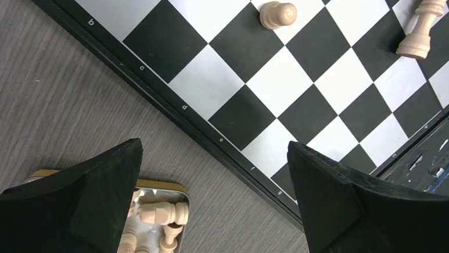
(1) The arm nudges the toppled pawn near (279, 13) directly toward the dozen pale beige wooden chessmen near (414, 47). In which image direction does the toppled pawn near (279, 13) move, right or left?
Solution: right
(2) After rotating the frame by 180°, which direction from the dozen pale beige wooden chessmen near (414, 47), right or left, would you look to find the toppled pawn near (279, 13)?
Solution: right
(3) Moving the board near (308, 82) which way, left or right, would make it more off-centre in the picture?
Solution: right
